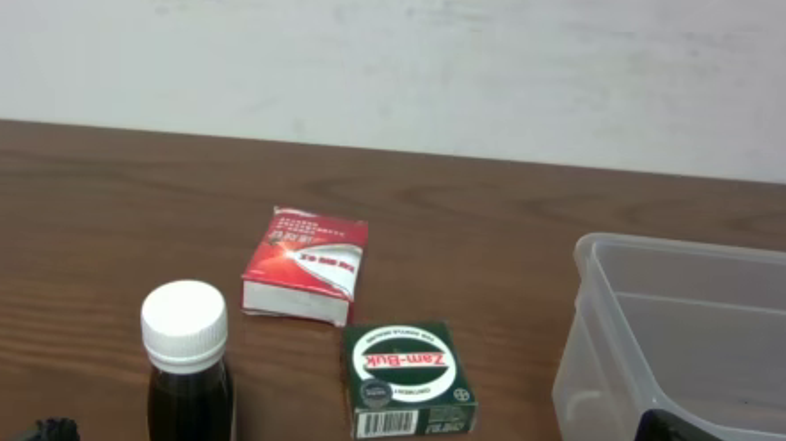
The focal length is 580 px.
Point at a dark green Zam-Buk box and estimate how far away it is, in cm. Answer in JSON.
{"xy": [408, 388], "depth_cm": 29.5}
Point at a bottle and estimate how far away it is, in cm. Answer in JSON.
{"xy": [191, 406], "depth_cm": 20.8}
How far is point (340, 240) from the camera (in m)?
0.390
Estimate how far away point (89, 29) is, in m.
0.569
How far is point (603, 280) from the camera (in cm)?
26.4
